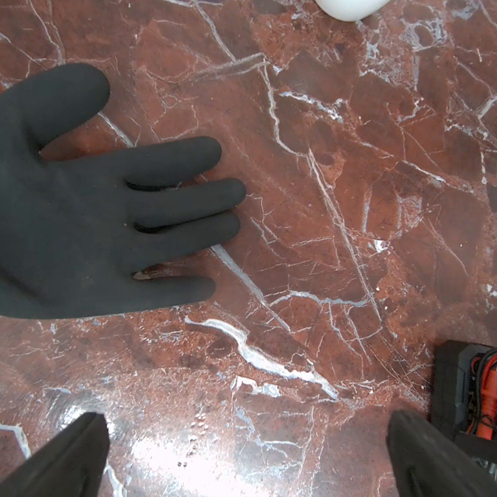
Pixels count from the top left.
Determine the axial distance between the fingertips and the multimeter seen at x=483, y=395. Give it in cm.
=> 7.7 centimeters along the approach axis.
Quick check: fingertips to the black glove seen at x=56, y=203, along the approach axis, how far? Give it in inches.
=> Around 3.9 inches forward.
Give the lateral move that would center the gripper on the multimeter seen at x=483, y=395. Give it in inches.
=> About 6.3 inches right, I think.
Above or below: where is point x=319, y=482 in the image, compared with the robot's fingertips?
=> In the image, point x=319, y=482 is below the robot's fingertips.
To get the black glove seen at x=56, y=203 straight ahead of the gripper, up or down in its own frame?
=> Shift up.
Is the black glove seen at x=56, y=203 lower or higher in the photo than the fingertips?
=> The black glove seen at x=56, y=203 is higher in the photo.
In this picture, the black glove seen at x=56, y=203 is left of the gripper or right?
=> Left!
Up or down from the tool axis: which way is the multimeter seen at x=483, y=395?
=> Move down.
